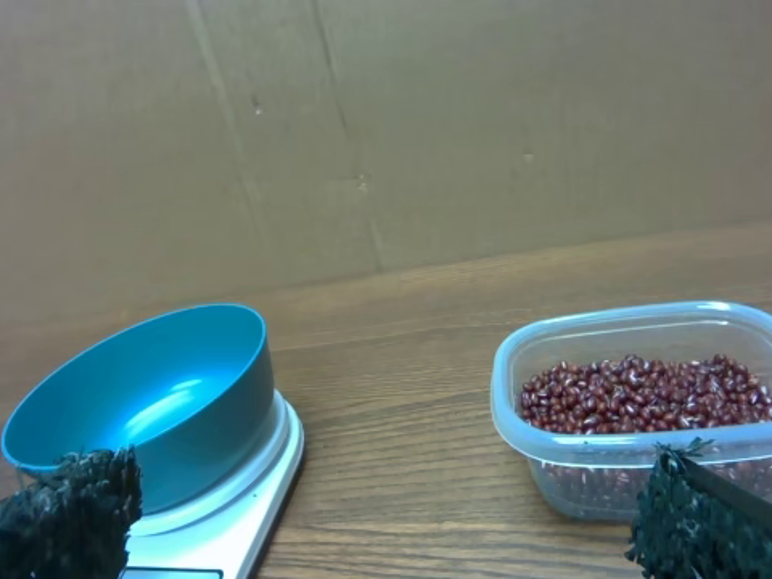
Prompt: Which way should a virtual pan shift the view, right or left, so that the blue bowl seen at (x=166, y=391) drifts toward the edge?
Response: right

Prompt: If you stood in front of the camera looking at it, would the white scale seen at (x=198, y=539) be on your left?
Response: no

